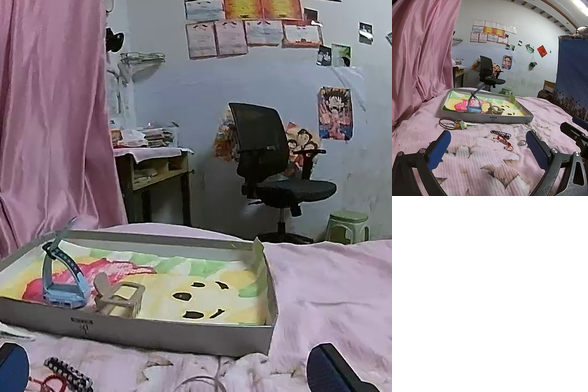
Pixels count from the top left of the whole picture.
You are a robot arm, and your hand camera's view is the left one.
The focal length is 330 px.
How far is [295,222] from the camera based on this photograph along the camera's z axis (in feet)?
7.356

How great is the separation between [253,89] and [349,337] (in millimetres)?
2102

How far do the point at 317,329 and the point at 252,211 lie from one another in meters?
1.993

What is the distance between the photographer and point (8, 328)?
278 millimetres

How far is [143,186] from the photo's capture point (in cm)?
135.6

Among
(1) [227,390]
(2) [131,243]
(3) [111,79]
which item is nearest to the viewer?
(1) [227,390]

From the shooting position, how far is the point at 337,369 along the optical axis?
81mm

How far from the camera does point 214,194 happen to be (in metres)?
2.330

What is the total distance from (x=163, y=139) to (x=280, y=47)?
3.500 feet

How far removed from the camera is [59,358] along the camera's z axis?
0.244m

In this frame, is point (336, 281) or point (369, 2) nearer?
point (336, 281)

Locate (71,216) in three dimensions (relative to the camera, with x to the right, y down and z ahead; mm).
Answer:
(-418, 61, 1057)

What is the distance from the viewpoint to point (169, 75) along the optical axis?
227.4cm

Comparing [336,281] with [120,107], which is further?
[120,107]

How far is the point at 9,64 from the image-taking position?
0.935 m

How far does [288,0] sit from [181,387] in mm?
2511

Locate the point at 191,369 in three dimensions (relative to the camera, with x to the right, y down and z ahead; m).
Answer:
(-0.002, 0.141, 0.245)
